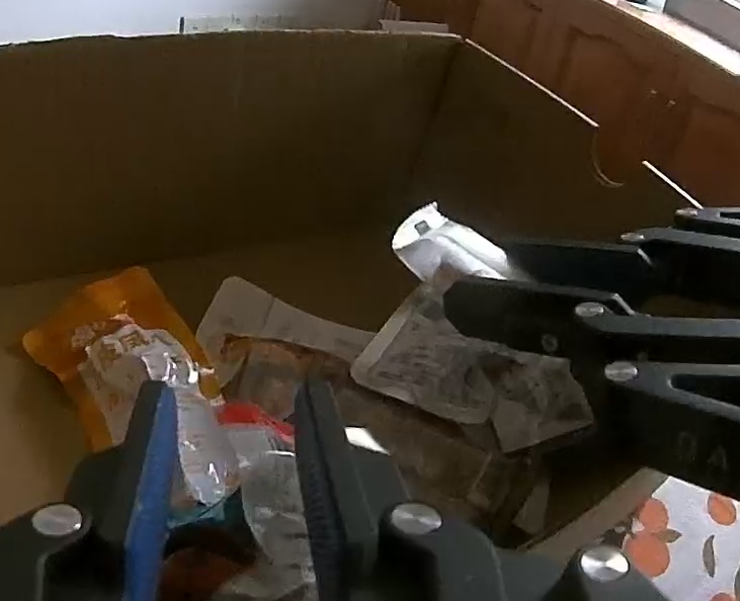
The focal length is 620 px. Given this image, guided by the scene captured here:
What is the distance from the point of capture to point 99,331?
24.4 centimetres

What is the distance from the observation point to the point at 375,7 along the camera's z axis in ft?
6.852

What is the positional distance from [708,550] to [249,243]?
0.963 ft

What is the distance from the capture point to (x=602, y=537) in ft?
0.818

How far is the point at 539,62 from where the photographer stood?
160.9 cm

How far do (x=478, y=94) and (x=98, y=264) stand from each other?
8.62 inches

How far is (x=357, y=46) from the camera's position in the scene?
28.8cm

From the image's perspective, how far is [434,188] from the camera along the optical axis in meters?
0.361

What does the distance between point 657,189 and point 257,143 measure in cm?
18.9

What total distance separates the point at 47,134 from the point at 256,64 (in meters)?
0.101

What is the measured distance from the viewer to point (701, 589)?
0.238 meters

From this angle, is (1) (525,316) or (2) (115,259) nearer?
(1) (525,316)

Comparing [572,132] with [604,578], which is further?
[572,132]

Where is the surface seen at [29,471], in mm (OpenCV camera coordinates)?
(-127, 70, 208)

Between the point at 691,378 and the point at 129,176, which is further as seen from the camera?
the point at 129,176

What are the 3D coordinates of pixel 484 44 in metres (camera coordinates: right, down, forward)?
(0.375, -0.762, 1.765)

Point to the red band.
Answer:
[254, 418]

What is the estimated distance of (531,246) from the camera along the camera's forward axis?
0.193 m
